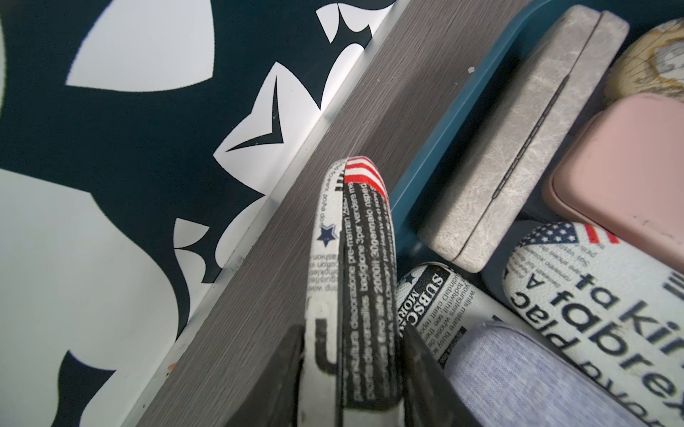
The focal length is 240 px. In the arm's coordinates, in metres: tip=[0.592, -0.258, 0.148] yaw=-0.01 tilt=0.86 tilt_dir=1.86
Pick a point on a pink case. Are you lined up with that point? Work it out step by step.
Pink case: at (613, 185)
Spot straight below the gripper: (348, 340)
Gap right in the picture: about 0.124 m
Gap up in the picture: about 0.063 m
Picture right, in the arm's axes = (cos(yaw), sin(yaw)) = (cos(-0.01), sin(-0.01)) = (1.000, -0.010)
Picture up, in the arm's axes = (-sin(yaw), cos(yaw)) = (0.010, 1.000)
Move = gap right * picture right + gap up * picture up = 0.124 * (1.000, -0.010) + 0.063 * (0.010, 1.000) = (0.125, 0.062) m
New position = tip + move = (0.592, -0.258) + (0.125, 0.062) = (0.717, -0.196) m
Distance to move = sqrt(0.125^2 + 0.062^2) = 0.140 m
Lined up (within 0.02 m)? 0.140 >= 0.02, so no
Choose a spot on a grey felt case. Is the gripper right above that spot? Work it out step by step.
Grey felt case: at (528, 122)
Spot straight below the gripper: (348, 340)
Gap right in the picture: about 0.094 m
Gap up in the picture: about 0.101 m
Picture right, in the arm's axes = (cos(yaw), sin(yaw)) = (cos(-0.01), sin(-0.01)) = (1.000, -0.010)
Picture up, in the arm's axes = (-sin(yaw), cos(yaw)) = (0.010, 1.000)
Move = gap right * picture right + gap up * picture up = 0.094 * (1.000, -0.010) + 0.101 * (0.010, 1.000) = (0.095, 0.100) m
New position = tip + move = (0.592, -0.258) + (0.095, 0.100) = (0.687, -0.158) m
Distance to move = sqrt(0.095^2 + 0.100^2) = 0.138 m
Lined up (within 0.02 m)? 0.138 >= 0.02, so no
